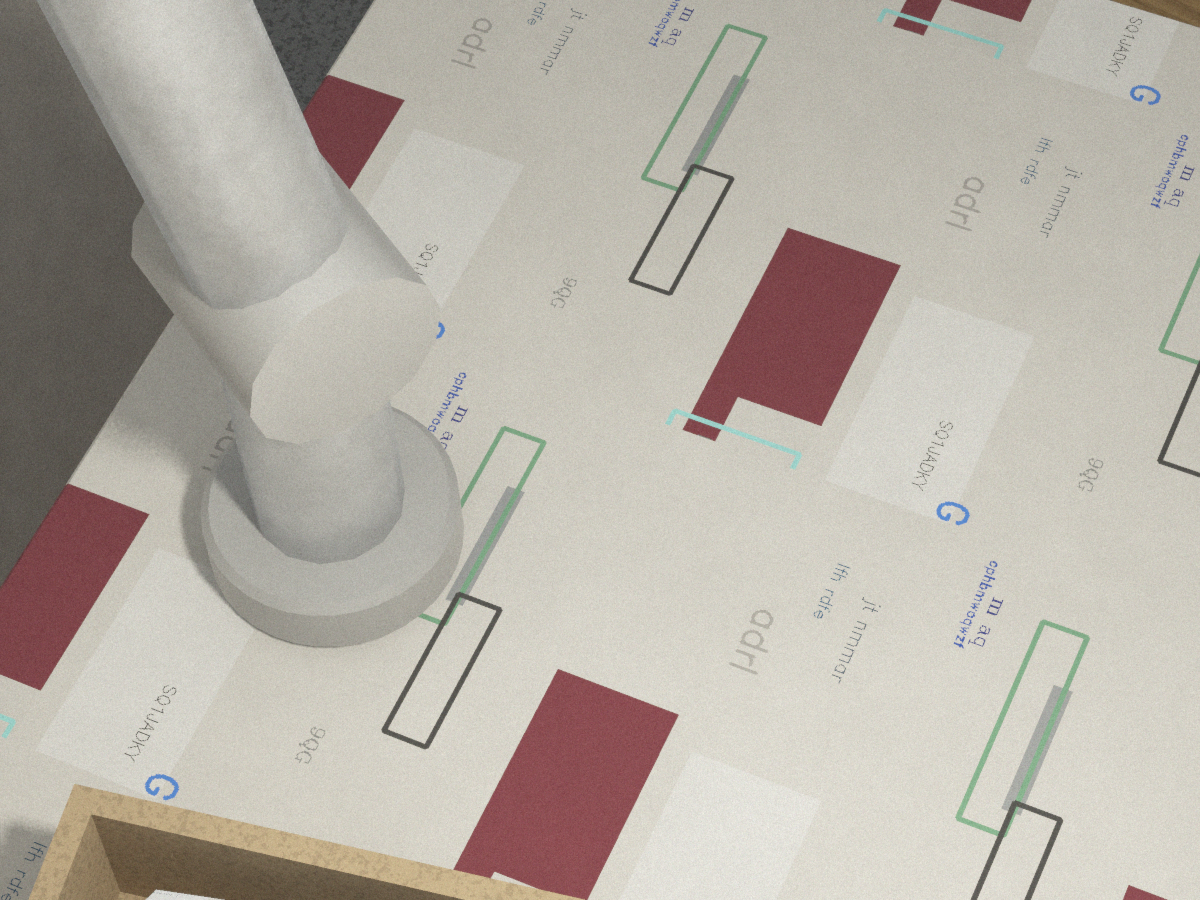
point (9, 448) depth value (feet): 7
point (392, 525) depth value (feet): 5
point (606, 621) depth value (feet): 5
